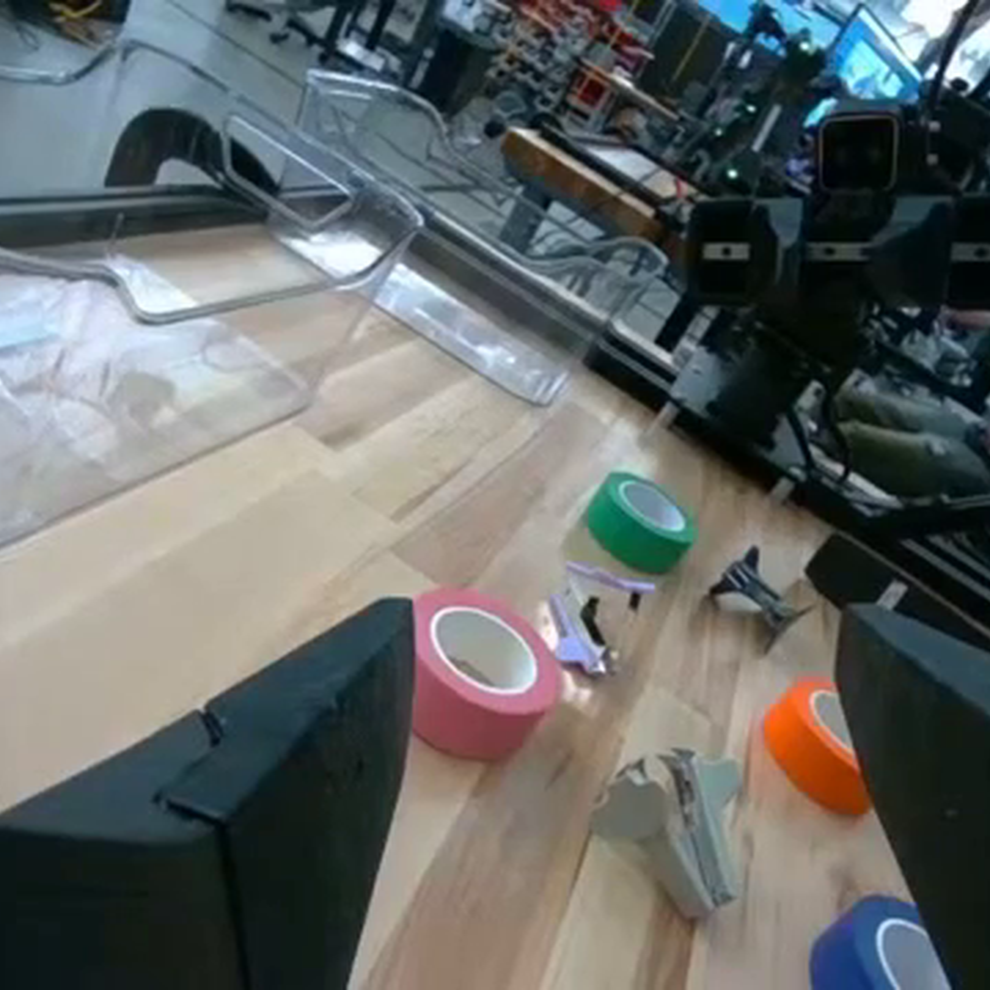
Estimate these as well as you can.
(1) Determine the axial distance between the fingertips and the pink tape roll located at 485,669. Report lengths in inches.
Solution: 7.5 inches.
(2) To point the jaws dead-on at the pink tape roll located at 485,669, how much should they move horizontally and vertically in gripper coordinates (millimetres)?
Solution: Left 35 millimetres, down 113 millimetres.
